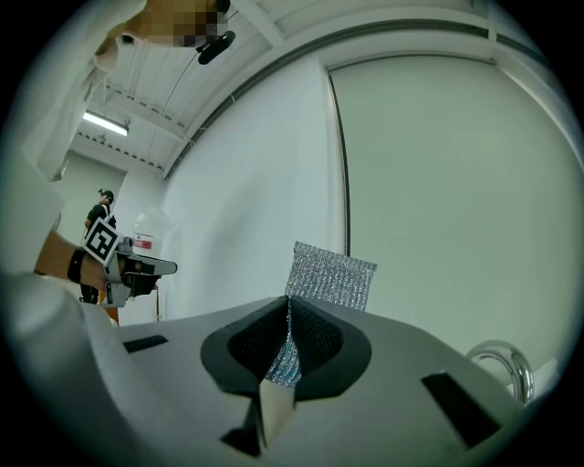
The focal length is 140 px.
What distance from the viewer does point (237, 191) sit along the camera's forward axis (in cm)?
53.2

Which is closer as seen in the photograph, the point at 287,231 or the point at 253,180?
the point at 287,231

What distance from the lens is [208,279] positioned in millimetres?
520

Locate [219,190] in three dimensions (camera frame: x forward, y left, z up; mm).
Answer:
(639, 373, 210)

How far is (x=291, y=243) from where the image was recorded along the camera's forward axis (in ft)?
1.103

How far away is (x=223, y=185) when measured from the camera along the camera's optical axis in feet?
2.062

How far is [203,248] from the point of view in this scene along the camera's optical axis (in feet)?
1.962

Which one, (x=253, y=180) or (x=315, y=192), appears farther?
(x=253, y=180)

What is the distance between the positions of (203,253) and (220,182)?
0.369m

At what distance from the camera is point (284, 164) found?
1.363 feet

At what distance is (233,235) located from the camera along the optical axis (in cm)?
47.8

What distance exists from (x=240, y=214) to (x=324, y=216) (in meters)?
0.317

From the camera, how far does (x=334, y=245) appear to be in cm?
29.6

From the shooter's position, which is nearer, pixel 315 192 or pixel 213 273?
pixel 315 192

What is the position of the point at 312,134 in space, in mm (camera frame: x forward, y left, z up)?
(380, -62, 305)

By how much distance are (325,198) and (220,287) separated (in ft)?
1.566

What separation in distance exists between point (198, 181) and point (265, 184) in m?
0.822
